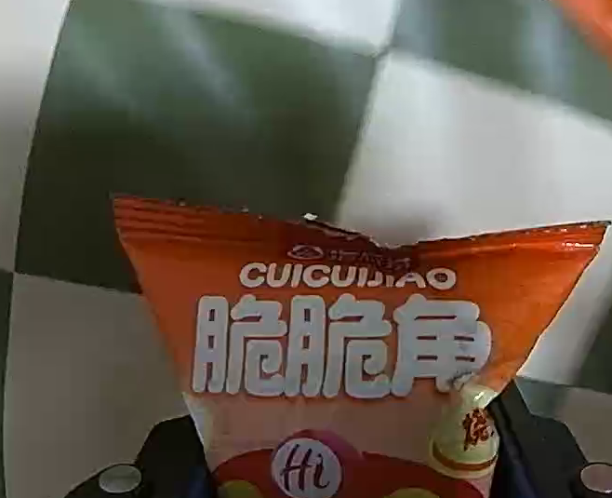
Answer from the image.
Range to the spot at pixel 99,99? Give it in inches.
4.8 inches
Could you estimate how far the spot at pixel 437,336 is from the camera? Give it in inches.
3.0 inches
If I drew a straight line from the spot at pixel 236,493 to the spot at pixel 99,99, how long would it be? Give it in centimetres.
9.1 centimetres
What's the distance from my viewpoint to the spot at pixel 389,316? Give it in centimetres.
7.8 centimetres
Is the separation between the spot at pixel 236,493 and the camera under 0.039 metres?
no
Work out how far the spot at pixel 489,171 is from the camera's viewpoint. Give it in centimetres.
12.9 centimetres
